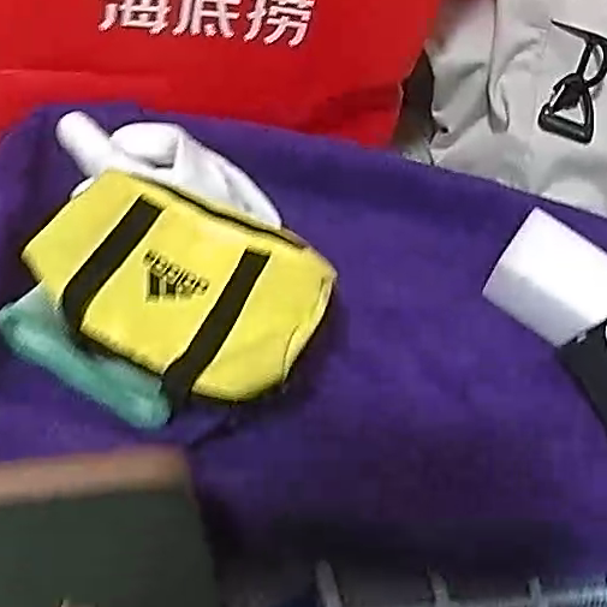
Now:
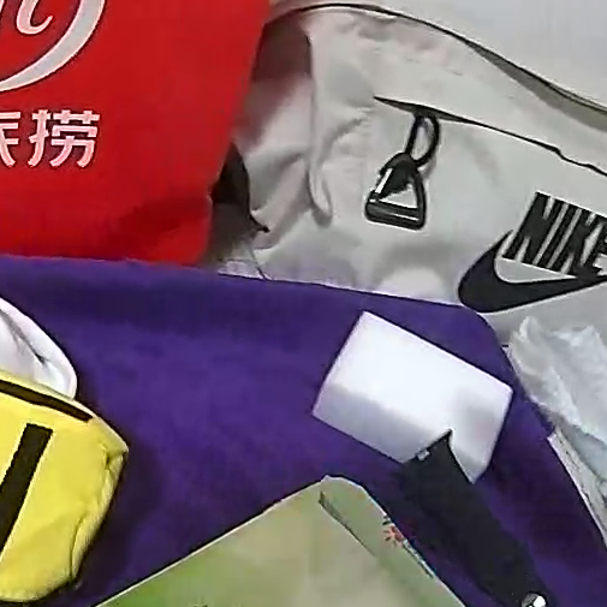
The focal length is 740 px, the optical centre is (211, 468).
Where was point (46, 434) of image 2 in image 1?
[263, 259]
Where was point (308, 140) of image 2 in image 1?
[489, 53]
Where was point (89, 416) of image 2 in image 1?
[304, 246]
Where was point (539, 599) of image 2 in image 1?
out of view
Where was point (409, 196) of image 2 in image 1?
[578, 113]
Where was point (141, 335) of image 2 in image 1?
[332, 205]
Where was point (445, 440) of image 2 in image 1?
[601, 328]
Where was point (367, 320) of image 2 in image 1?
[537, 216]
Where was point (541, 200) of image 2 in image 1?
out of view
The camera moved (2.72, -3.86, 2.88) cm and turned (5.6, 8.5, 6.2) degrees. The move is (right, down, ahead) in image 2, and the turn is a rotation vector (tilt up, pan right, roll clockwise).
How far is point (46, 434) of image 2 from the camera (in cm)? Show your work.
Match in image 1: (263, 259)
Lens distortion: too large to triangulate
Estimated depth ≈ 24.5 cm
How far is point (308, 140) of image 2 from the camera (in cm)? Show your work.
Match in image 1: (489, 53)
Lens distortion: too large to triangulate
Estimated depth ≈ 35.2 cm
